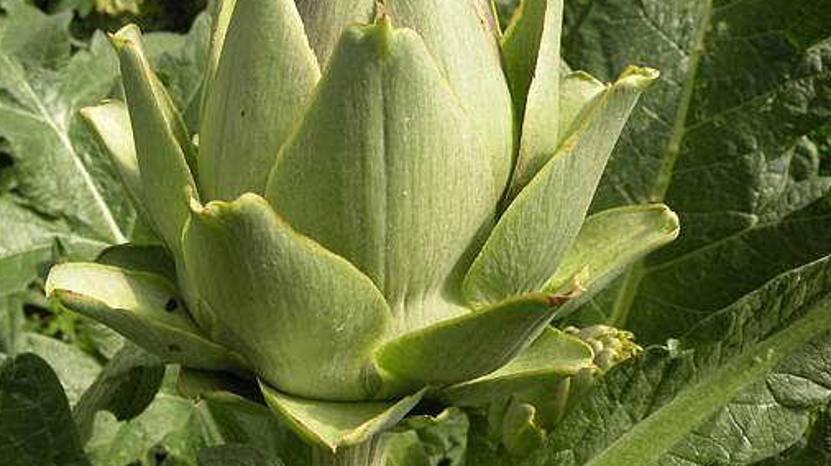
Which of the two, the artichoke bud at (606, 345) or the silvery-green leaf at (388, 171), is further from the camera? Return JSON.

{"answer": "artichoke bud"}

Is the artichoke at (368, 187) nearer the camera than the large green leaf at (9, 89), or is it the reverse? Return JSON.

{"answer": "artichoke"}

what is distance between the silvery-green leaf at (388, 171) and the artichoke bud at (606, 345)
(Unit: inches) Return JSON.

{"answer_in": 4.6}

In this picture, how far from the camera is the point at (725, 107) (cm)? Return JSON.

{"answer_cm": 42.9}

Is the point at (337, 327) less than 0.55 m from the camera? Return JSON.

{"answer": true}

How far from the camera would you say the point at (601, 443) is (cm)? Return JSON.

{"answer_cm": 35.9}

